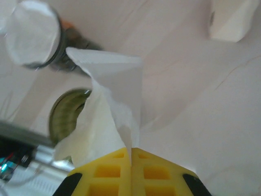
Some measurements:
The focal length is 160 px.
Q1. Estimate the distance from the camera to the point at (64,121).
A1. about 24.2 centimeters

Q2. How far back from the lens is the point at (60,123)?
A2. about 23.7 centimeters

Q3. Of the point at (177,25) and the point at (154,159), which one is farther from the camera?
A3. the point at (177,25)

Q4. Checking: how far is the point at (38,124) from my camera right now?
A4. about 46.6 centimeters

Q5. closest to cam between the point at (63,43) and the point at (258,143)?
A5. the point at (63,43)

Q6. What's the as-the-crow-flies distance from the point at (64,121) to the point at (60,123)?
A6. about 0.7 centimeters

Q7. Please give distance of the point at (154,159) from the point at (258,143).
A7. about 34.5 centimeters

